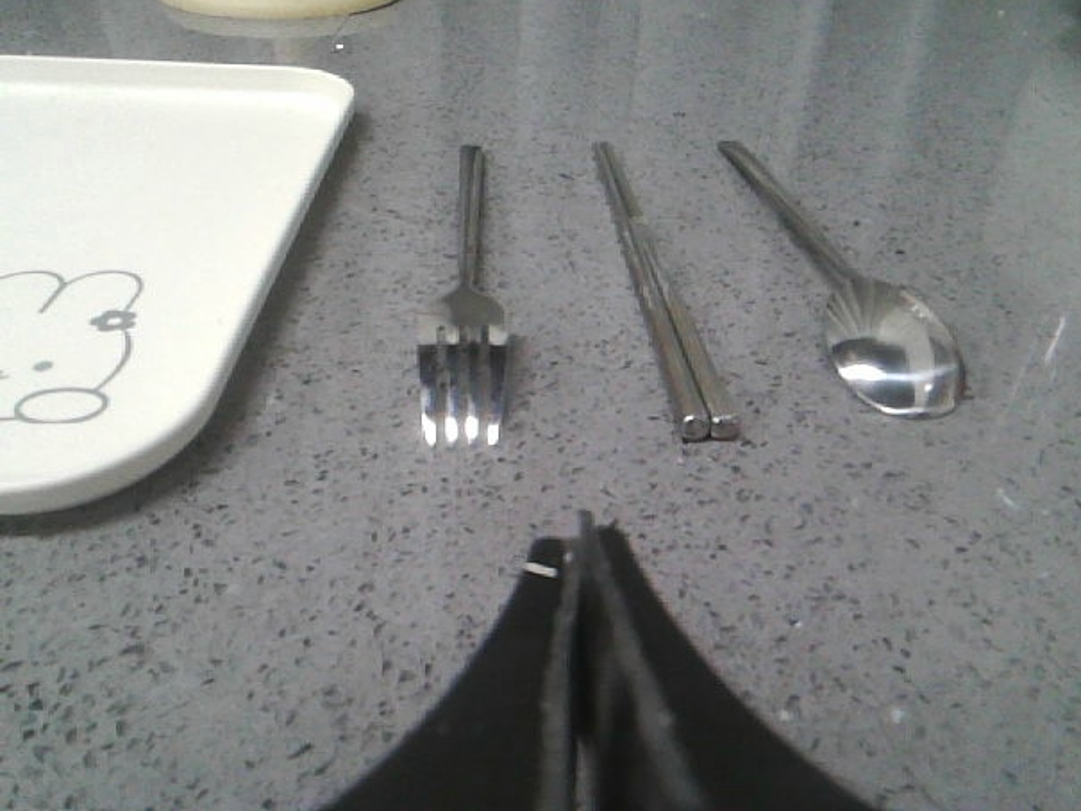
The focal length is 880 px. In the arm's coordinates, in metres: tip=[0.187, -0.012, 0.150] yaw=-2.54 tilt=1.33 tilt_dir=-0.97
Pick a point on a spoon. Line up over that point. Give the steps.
Spoon: pixel (896, 354)
Going straight down, the gripper lands at: (587, 791)
Gap right in the image ≈ 0.088 m
Gap up in the image ≈ 0.125 m
Image right, in the arm's axes = (cos(yaw), sin(yaw)) = (cos(-2.54), sin(-2.54)) = (-0.824, -0.566)
Image up, in the arm's axes = (-sin(yaw), cos(yaw)) = (0.566, -0.824)
Move = gap right × image right + gap up × image up = 0.088 × (-0.824, -0.566) + 0.125 × (0.566, -0.824) = (-0.002, -0.153) m
Target = tip + move = (0.187, -0.012) + (-0.002, -0.153) = (0.185, -0.165) m
Distance to move = √((-0.002)² + (-0.153)²) = 0.153 m
Lined up already (within 0.02 m)? 0.153 ≥ 0.02, so no
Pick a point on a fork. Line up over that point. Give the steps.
Fork: pixel (461, 333)
Going straight down, the gripper lands at: (587, 791)
Gap right in the image ≈ -0.030 m
Gap up in the image ≈ 0.112 m
Image right, in the arm's axes = (cos(yaw), sin(yaw)) = (cos(-2.54), sin(-2.54)) = (-0.824, -0.566)
Image up, in the arm's axes = (-sin(yaw), cos(yaw)) = (0.566, -0.824)
Move = gap right × image right + gap up × image up = -0.030 × (-0.824, -0.566) + 0.112 × (0.566, -0.824) = (0.088, -0.075) m
Target = tip + move = (0.187, -0.012) + (0.088, -0.075) = (0.275, -0.087) m
Distance to move = √(0.088² + (-0.075)²) = 0.116 m
Lined up already (within 0.02 m)? 0.116 ≥ 0.02, so no
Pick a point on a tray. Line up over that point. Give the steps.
Tray: pixel (161, 181)
Going straight down, the gripper lands at: (587, 791)
Gap right in the image ≈ -0.147 m
Gap up in the image ≈ 0.217 m
Image right, in the arm's axes = (cos(yaw), sin(yaw)) = (cos(-2.54), sin(-2.54)) = (-0.824, -0.566)
Image up, in the arm's axes = (-sin(yaw), cos(yaw)) = (0.566, -0.824)
Move = gap right × image right + gap up × image up = -0.147 × (-0.824, -0.566) + 0.217 × (0.566, -0.824) = (0.244, -0.096) m
Target = tip + move = (0.187, -0.012) + (0.244, -0.096) = (0.431, -0.108) m
Distance to move = √(0.244² + (-0.096)²) = 0.262 m
Lined up already (within 0.02 m)? 0.262 ≥ 0.02, so no
